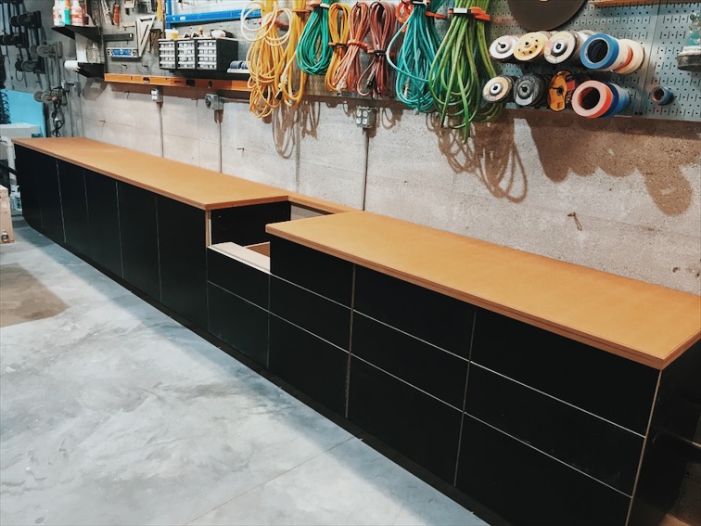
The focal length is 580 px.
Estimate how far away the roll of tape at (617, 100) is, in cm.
187.3
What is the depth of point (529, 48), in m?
1.980
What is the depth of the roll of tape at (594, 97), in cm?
189.6
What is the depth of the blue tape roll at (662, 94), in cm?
183.6
